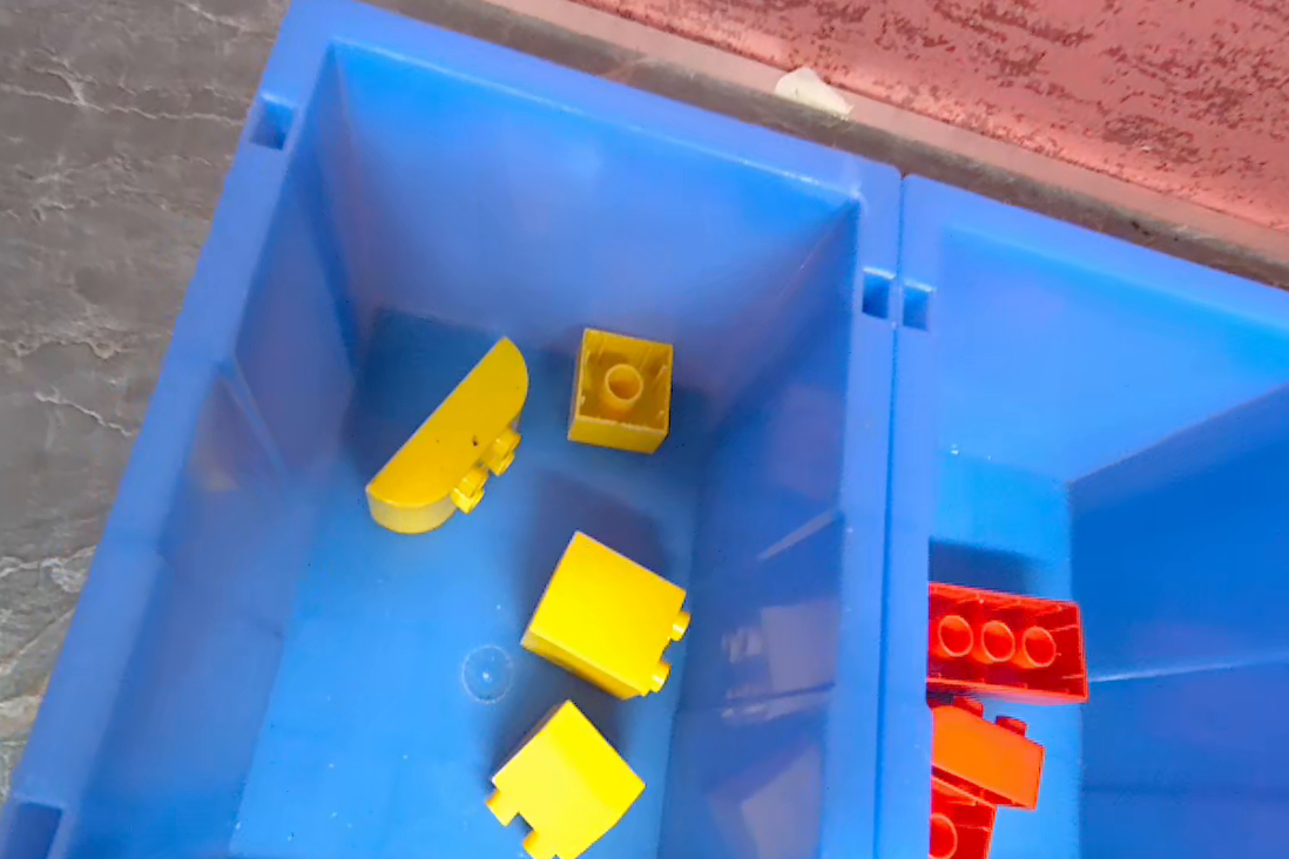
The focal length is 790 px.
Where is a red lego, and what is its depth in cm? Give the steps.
Pixel: (1006, 640)
Edge pixels: (1001, 694), (1014, 595)
Size in pixels = √((1014 - 1001)² + (694 - 595)²) = 100 px
Real size ≈ 3.3 cm
Distance = focal length · real size / size in pixels = 790 · 3.3 / 100 = 26.1 cm
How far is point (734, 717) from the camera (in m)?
0.211
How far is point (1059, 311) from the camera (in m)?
0.223
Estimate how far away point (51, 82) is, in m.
0.281
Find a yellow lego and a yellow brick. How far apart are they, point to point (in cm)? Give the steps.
Yellow lego: pixel (568, 782), depth ≈ 22.3 cm
Yellow brick: pixel (607, 626), depth ≈ 23.4 cm
Gap in the image plane ≈ 4.1 cm
Depth gap = 23.4 - 22.3 = 1.1 cm
Total distance = √(gap in the image plane² + depth gap²) = √(4.1² + 1.1²) = 4.2 cm
